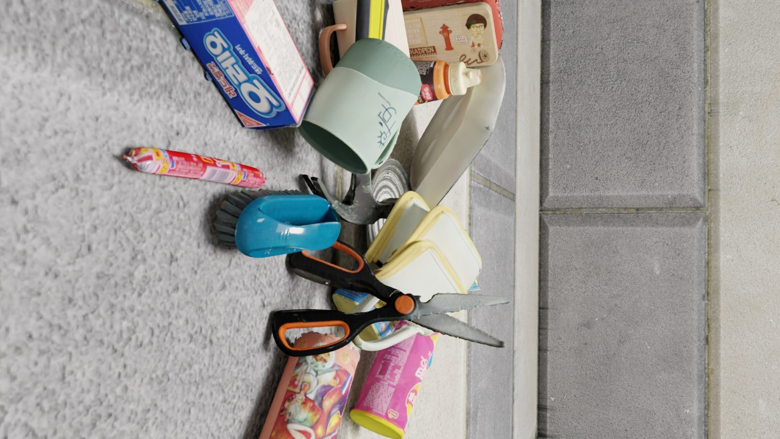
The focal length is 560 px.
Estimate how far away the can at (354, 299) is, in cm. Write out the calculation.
Opposite edges: (337, 288), (388, 335)
Actual span: about 8.4 cm
Span in pixels = sqrt((388 - 337)^2 + (335 - 288)^2) = 69 px
Distance from the camera = focal length * actual span / span in pixels = 560 * 8.4 / 69 = 68.2 cm
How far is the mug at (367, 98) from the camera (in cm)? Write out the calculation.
Opposite edges: (394, 45), (335, 164)
Actual span: about 12.8 cm
Span in pixels = sqrt((394 - 335)^2 + (164 - 45)^2) = 133 px
Distance from the camera = focal length * actual span / span in pixels = 560 * 12.8 / 133 = 53.9 cm
